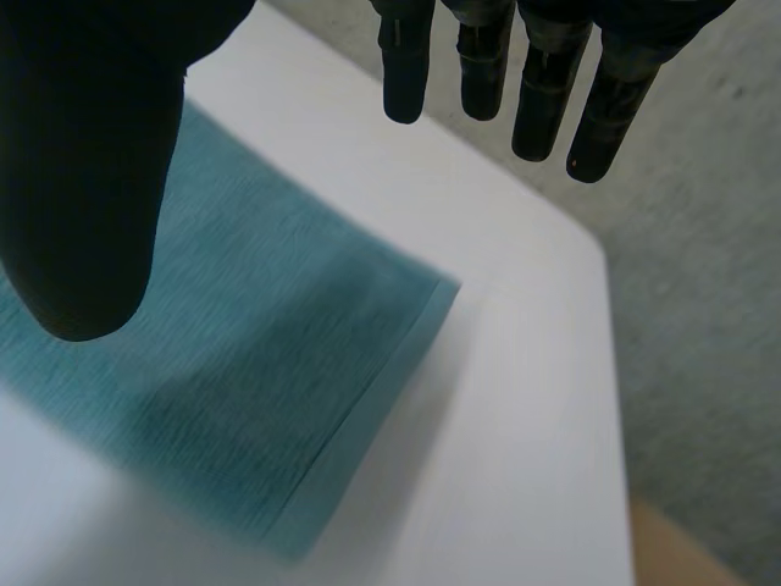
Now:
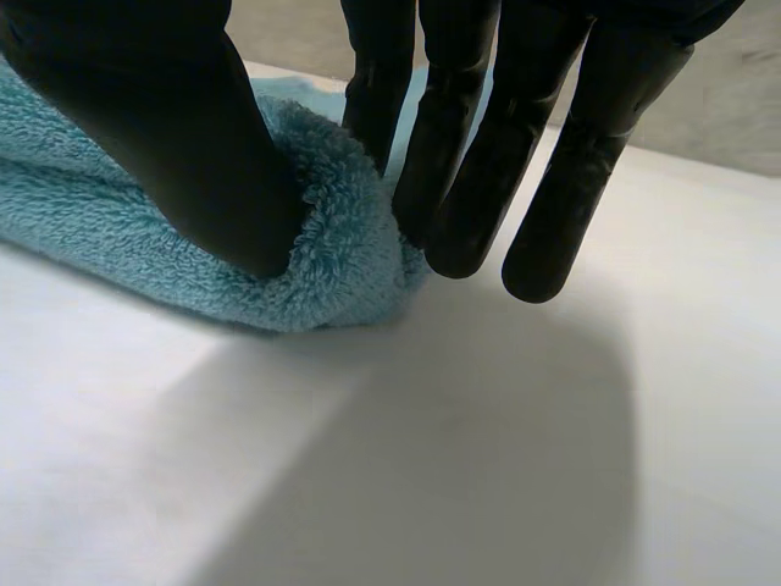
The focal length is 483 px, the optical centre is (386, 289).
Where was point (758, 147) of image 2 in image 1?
[493, 135]
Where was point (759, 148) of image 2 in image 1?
[493, 136]
